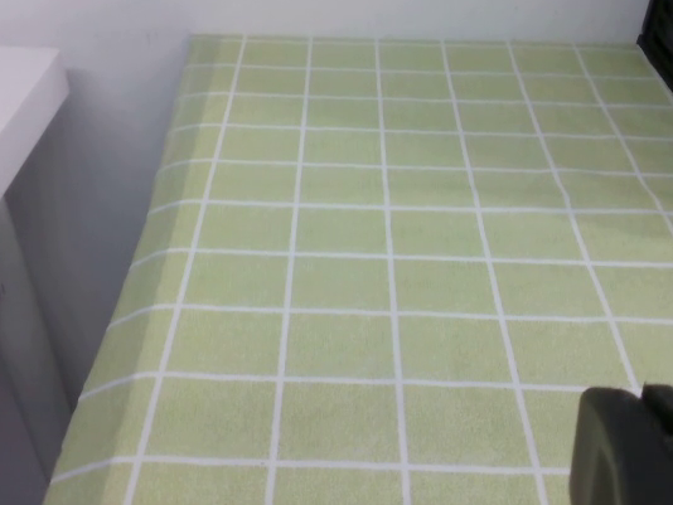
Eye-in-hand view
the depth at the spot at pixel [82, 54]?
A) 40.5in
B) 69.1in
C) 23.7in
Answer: C
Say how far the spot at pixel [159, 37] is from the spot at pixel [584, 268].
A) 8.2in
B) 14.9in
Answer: B
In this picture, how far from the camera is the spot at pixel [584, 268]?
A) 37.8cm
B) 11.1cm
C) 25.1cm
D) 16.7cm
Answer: A
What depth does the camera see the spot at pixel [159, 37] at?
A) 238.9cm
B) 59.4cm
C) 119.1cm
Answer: B
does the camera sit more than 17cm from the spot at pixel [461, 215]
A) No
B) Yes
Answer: B
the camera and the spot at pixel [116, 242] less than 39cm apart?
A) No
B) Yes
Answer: A
